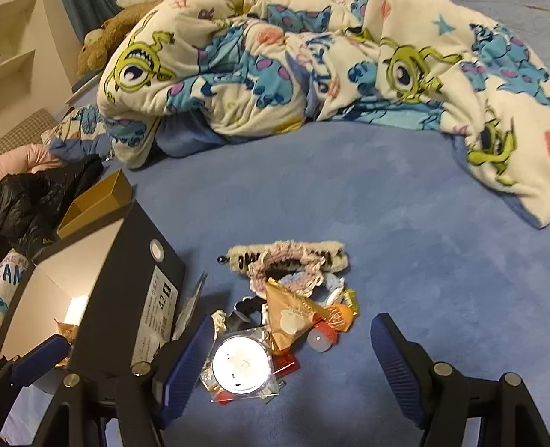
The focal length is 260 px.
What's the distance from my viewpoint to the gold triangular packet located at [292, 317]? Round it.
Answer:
21 centimetres
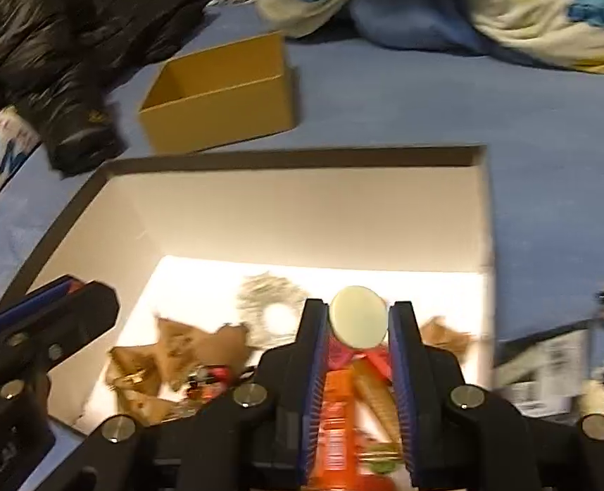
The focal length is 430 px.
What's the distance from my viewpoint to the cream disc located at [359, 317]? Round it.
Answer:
13 centimetres
